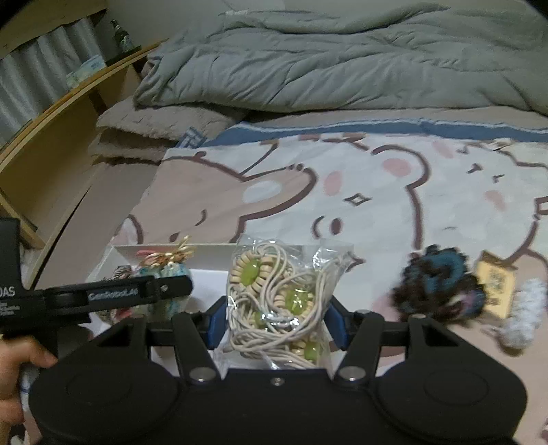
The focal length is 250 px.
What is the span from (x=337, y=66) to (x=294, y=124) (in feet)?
0.622

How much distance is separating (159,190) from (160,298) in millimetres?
345

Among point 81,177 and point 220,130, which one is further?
point 81,177

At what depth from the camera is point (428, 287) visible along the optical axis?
0.625 ft

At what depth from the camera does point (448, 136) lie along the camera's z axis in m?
0.373

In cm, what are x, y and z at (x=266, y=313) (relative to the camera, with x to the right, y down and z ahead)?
(-0.6, 3.7, 12.1)

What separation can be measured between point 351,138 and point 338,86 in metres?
0.209

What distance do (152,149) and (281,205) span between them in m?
0.451

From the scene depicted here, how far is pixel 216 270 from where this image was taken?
323 mm

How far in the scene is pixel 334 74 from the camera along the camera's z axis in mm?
506

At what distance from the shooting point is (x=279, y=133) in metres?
0.497

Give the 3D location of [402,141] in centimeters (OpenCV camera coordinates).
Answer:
(20.9, -16.5, 37.7)

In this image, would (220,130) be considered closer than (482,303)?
No

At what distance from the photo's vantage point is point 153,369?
0.053m

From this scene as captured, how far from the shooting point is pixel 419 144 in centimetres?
36.6

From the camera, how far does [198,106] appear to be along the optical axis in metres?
0.578

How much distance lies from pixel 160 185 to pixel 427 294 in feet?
1.582

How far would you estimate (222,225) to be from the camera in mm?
385

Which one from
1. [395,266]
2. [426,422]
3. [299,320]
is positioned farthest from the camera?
[395,266]

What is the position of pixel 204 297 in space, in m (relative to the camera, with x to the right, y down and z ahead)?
(-0.093, 0.074, 0.302)

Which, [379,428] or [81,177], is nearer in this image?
[379,428]

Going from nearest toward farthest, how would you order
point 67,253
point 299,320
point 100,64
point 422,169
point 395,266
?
point 299,320 → point 395,266 → point 422,169 → point 67,253 → point 100,64

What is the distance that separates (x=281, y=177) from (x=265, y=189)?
0.111 feet
